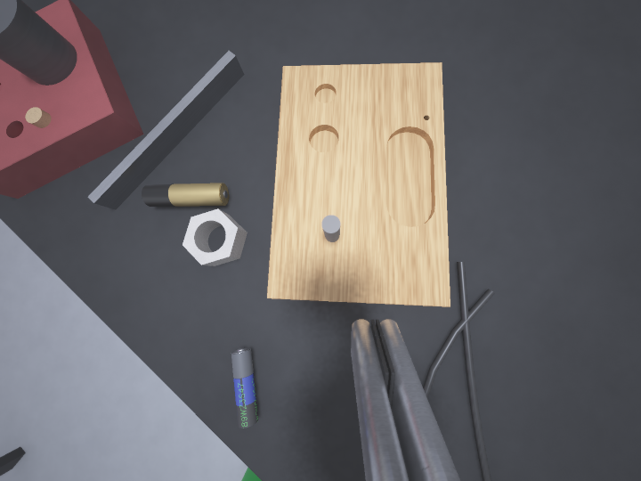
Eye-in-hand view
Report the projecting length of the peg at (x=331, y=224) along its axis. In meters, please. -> approximately 0.039 metres
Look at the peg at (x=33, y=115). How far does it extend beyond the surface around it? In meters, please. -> approximately 0.006 metres
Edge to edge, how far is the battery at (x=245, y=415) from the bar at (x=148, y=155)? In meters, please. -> approximately 0.162 metres
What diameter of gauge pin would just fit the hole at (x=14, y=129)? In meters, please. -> approximately 0.015 metres
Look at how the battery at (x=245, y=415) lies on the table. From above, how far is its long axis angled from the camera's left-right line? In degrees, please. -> approximately 81 degrees
